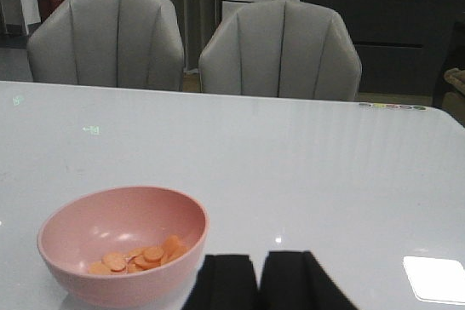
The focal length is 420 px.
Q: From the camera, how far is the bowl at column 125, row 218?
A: The camera is separated from the bowl at column 125, row 218 by 16.2 inches.
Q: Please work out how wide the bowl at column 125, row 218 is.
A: The bowl at column 125, row 218 is approximately 4.9 inches in width.
